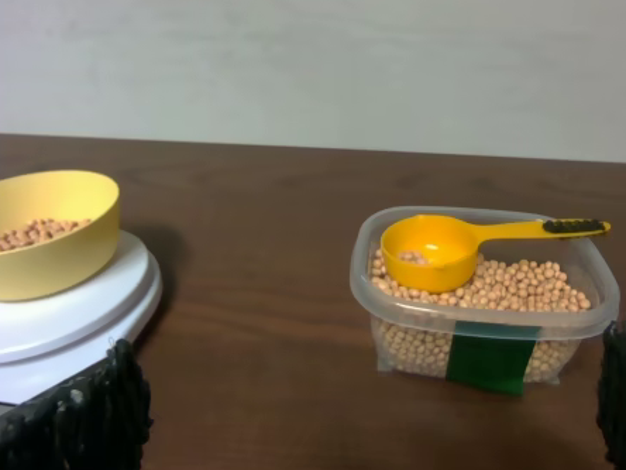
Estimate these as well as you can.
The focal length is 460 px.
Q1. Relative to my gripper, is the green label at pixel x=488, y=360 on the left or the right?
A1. Right

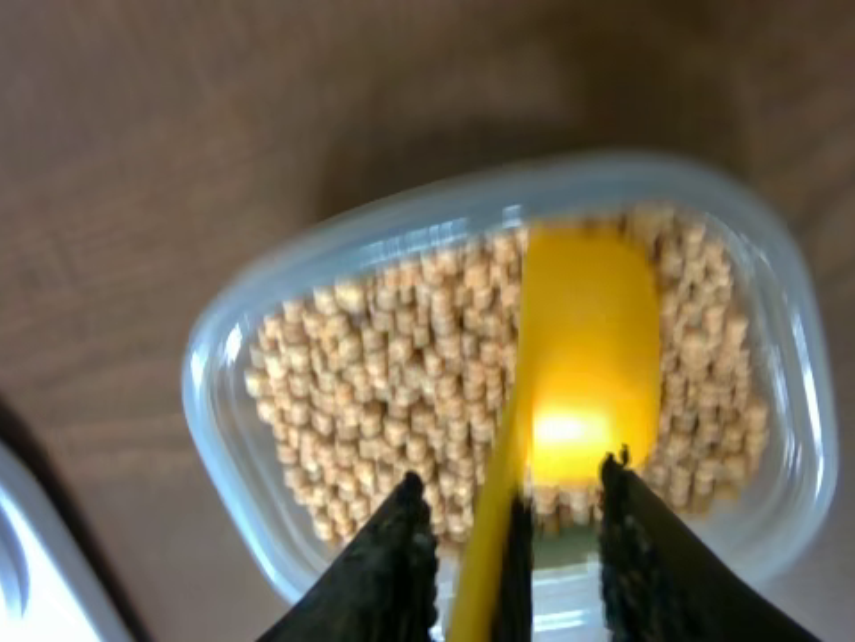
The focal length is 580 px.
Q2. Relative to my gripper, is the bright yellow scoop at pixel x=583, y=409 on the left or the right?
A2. Right

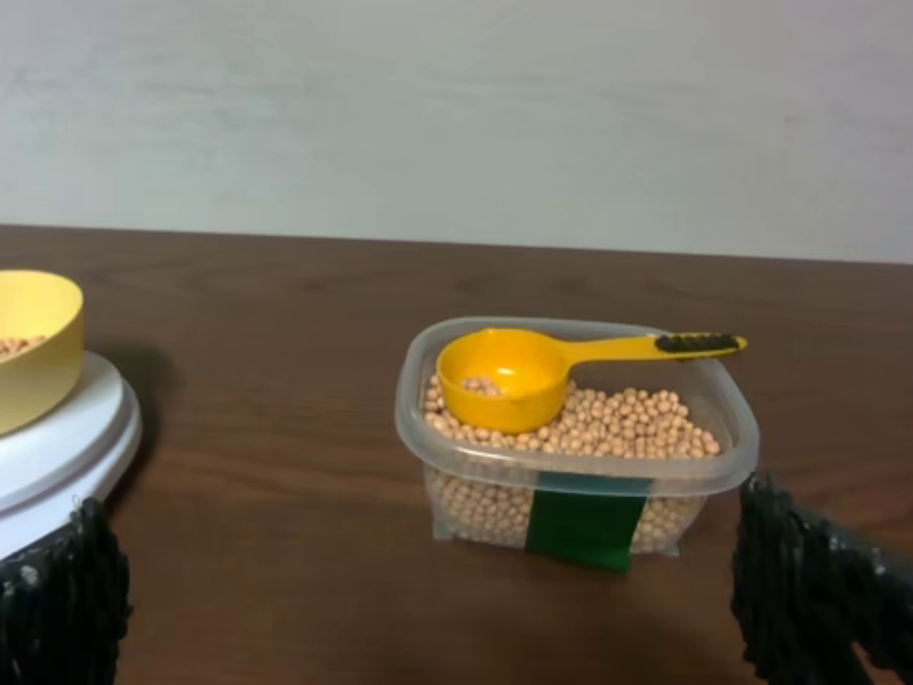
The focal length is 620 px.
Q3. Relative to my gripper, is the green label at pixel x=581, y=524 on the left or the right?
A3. Right

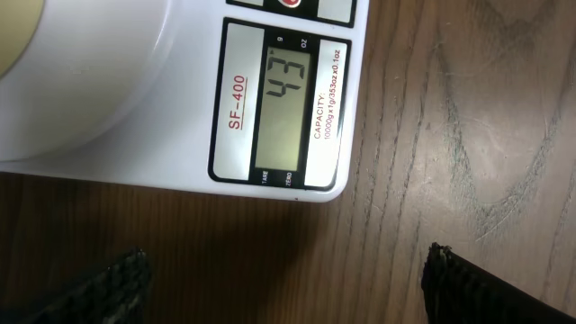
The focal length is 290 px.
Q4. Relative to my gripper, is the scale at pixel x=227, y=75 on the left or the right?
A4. Left

